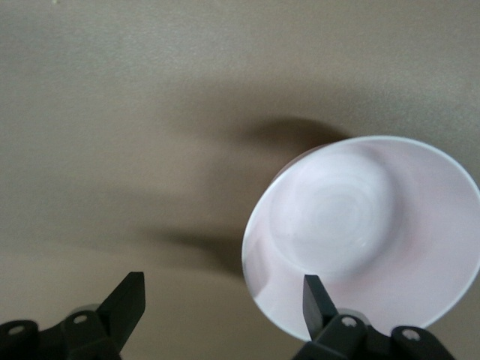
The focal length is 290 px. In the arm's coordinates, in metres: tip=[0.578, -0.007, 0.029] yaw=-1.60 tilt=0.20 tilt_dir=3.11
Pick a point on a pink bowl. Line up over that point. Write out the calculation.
Pink bowl: at (361, 232)
Spot straight below the gripper: (227, 261)
Offset right in the image ≈ 0.086 m
Offset up in the image ≈ 0.023 m
Image right, in the arm's axes = (cos(yaw), sin(yaw)) = (cos(-1.60), sin(-1.60)) = (-0.029, -1.000)
Image up, in the arm's axes = (-sin(yaw), cos(yaw)) = (1.000, -0.029)
Move = offset right · image right + offset up · image up = 0.086 · (-0.029, -1.000) + 0.023 · (1.000, -0.029) = (0.021, -0.087) m
New position = tip + move = (0.578, -0.007) + (0.021, -0.087) = (0.599, -0.094) m
Length of the move = √(0.021² + (-0.087)²) = 0.089 m
Already lined up (within 0.02 m)? 0.089 ≥ 0.02, so no
